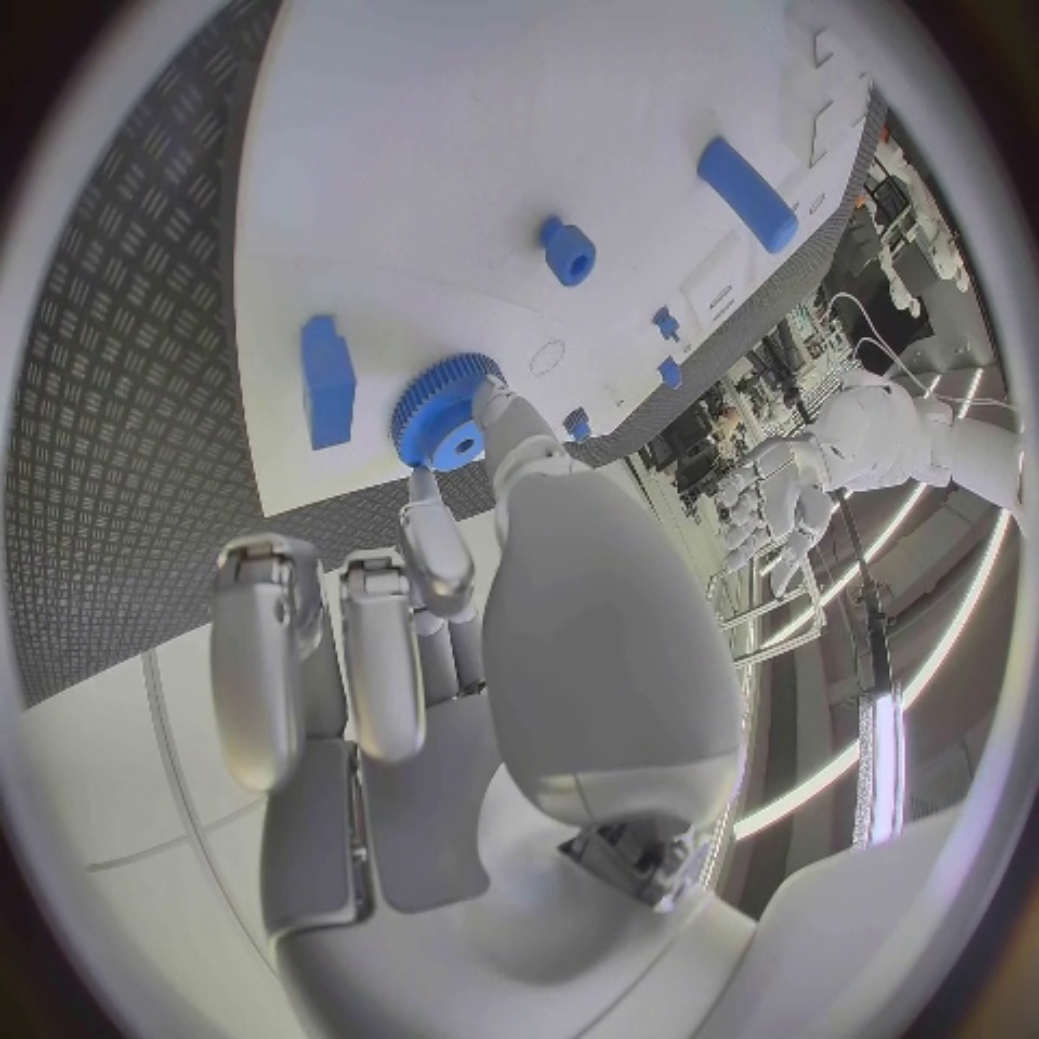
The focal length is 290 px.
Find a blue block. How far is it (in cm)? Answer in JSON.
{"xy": [327, 379], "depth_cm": 6.5}
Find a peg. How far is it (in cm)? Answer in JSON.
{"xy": [570, 247], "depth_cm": 6.9}
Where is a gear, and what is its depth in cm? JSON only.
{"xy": [444, 414], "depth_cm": 12.7}
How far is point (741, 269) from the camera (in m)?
0.16
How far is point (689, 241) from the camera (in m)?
0.12
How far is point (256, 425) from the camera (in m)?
0.08
